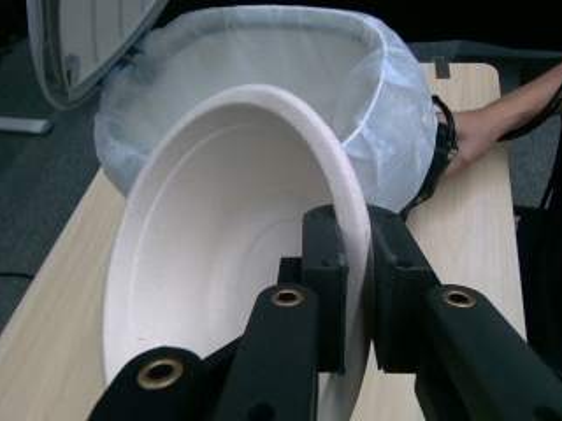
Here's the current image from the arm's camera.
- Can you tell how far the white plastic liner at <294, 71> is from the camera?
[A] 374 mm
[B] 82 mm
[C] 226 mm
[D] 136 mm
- A
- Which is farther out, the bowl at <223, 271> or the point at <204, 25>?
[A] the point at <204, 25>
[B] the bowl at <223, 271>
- A
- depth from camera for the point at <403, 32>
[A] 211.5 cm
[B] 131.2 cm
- B
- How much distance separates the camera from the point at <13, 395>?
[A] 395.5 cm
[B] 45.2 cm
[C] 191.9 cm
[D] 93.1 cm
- B
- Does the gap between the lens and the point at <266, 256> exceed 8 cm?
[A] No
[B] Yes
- B
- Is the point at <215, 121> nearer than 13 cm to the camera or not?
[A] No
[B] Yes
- A
